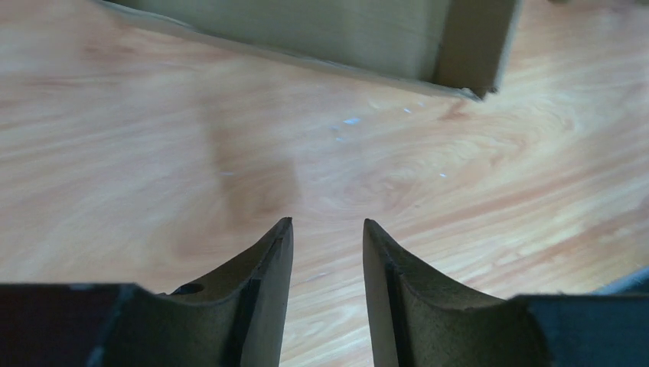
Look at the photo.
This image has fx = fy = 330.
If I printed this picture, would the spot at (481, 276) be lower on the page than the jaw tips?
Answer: Yes.
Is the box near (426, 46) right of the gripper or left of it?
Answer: right
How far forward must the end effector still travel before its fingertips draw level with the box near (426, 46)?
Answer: 11.7 centimeters.
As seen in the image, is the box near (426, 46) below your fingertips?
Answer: No.
